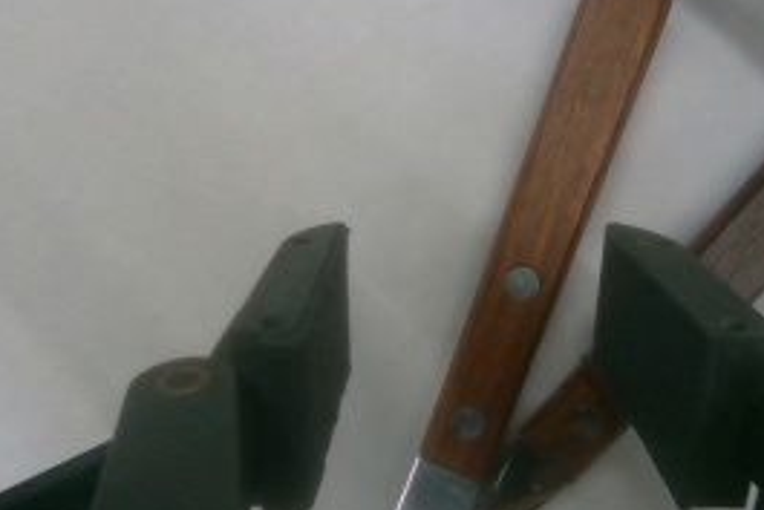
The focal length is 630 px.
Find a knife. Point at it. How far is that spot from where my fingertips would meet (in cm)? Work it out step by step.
Where the fingertips would meet: pixel (466, 264), depth ≈ 11.2 cm
Knife: pixel (624, 4), depth ≈ 11.7 cm
Ahead = object depth - fingertip depth = 11.7 - 11.2 = 0.5 cm
Right of the fingertips ≈ 3.0 cm
Down from the fingertips ≈ -4.8 cm
Straight-line distance = √(ahead² + right² + down²) = √(0.5² + 3.0² + (-4.8)²) = 5.7 cm
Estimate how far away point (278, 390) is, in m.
0.07
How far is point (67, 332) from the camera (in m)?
0.14
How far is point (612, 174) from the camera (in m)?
0.12
